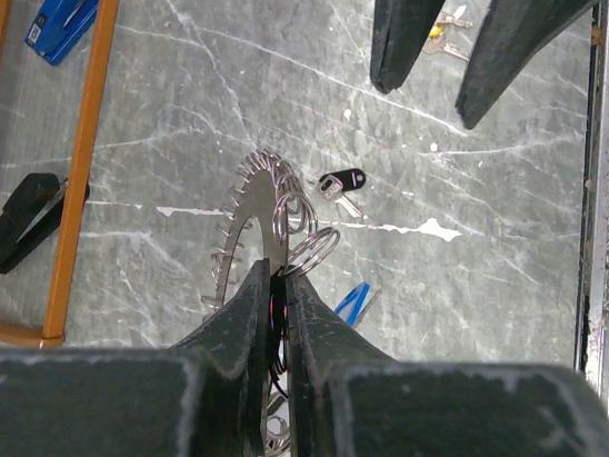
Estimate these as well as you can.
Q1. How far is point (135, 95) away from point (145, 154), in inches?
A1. Estimated: 3.0 in.

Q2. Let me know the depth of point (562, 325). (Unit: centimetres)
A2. I'd estimate 40.0 cm.

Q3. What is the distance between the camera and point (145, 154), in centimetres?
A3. I'd estimate 50.4 cm.

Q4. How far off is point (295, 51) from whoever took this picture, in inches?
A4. About 18.7 in from the camera.

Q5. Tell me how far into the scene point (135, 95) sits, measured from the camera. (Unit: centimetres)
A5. Roughly 51.4 cm.

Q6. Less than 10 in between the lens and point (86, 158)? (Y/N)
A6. N

